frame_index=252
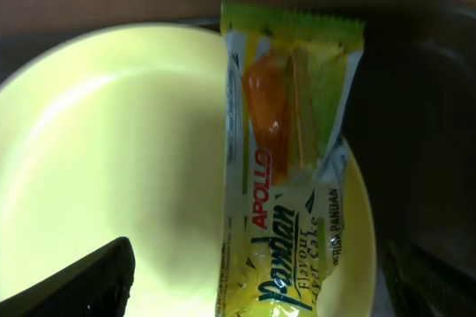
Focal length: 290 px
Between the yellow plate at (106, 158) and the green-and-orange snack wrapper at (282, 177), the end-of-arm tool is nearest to the green-and-orange snack wrapper.
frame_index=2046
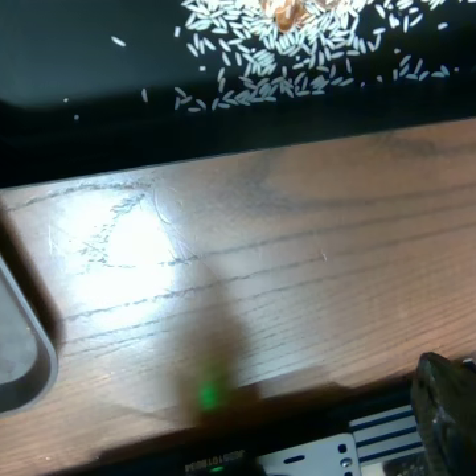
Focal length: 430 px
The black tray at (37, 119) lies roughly 0.160 m from the fingertips.
